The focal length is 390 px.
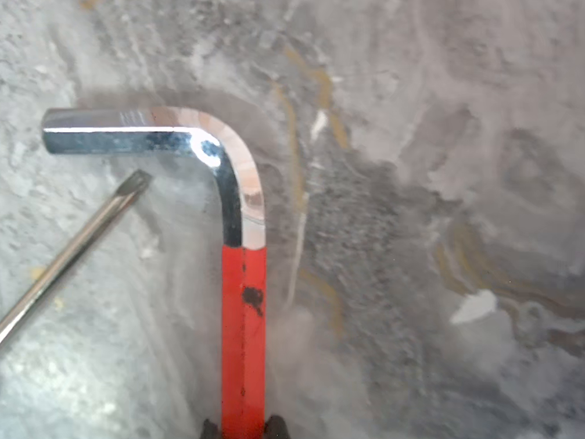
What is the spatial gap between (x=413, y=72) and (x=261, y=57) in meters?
0.040

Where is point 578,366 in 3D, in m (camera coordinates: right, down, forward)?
(0.077, 0.038, 0.120)

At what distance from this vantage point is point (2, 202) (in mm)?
90

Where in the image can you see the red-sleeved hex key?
(242, 302)

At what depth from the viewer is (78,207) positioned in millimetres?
94

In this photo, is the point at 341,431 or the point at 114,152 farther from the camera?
the point at 341,431

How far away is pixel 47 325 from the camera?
9.4 centimetres

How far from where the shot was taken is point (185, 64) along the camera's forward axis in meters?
0.097

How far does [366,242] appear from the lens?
0.108 metres

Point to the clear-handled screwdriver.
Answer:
(39,295)

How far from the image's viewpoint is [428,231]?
0.111 meters

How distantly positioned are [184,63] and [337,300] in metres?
0.070

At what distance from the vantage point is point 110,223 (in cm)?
9.5

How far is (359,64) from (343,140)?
0.019 m

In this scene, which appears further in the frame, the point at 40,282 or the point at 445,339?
the point at 445,339

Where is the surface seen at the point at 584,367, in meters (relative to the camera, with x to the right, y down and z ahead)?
(0.078, 0.038, 0.121)

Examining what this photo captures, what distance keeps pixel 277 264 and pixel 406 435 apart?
5.7 centimetres

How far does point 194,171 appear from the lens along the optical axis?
0.099 m
